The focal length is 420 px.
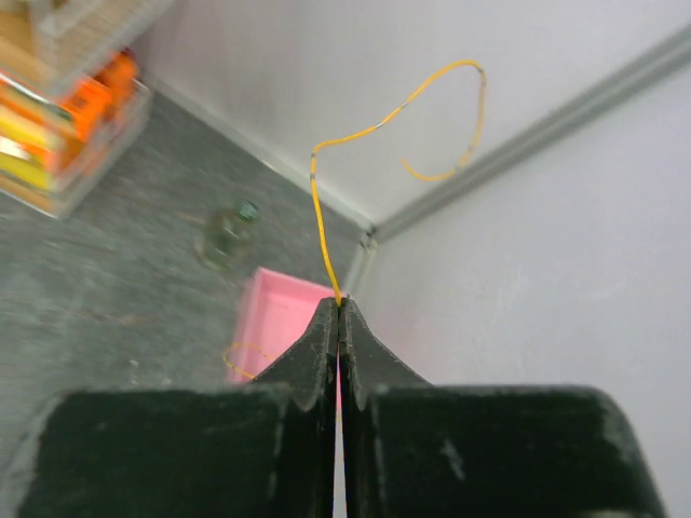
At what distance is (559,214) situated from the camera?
1.473 ft

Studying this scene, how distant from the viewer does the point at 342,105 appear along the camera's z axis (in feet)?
2.04

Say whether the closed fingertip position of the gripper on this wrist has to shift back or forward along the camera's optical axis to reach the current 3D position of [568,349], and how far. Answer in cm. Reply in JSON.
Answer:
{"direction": "forward", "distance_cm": 20.8}

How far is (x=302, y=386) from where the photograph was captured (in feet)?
0.26

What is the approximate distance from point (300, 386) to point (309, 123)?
0.64 metres

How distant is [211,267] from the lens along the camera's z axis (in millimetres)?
594

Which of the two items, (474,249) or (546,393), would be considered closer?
(546,393)

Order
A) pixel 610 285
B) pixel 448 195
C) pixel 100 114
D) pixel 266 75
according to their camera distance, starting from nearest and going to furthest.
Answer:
pixel 610 285, pixel 100 114, pixel 266 75, pixel 448 195

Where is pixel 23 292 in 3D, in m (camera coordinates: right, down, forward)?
(-0.385, 0.040, 0.502)

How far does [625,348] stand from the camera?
1.037ft

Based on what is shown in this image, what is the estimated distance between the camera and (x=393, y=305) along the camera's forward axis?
650 mm

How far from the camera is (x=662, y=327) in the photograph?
30.2cm

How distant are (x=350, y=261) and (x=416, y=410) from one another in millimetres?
736

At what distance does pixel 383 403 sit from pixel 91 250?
618 mm

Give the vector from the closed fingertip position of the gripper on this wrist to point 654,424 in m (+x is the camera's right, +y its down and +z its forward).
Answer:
(0.206, 0.090, 0.125)

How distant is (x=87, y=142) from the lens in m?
0.50

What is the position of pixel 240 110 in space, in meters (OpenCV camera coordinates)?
(-0.170, -0.245, 0.690)

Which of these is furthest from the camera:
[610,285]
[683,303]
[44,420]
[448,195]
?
[448,195]

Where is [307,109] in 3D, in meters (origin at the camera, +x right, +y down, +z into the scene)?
(-0.056, -0.231, 0.648)

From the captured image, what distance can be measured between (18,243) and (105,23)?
0.30m

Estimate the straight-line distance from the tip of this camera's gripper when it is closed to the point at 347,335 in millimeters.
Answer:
40

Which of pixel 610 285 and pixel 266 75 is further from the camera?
pixel 266 75

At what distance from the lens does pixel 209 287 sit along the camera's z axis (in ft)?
2.02

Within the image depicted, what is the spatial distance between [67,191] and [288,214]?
32.3 cm

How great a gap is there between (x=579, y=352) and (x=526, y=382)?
5.4 cm

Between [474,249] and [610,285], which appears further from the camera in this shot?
[474,249]

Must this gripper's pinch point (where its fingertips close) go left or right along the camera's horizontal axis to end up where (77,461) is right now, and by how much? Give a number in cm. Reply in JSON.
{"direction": "left", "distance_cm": 1.7}
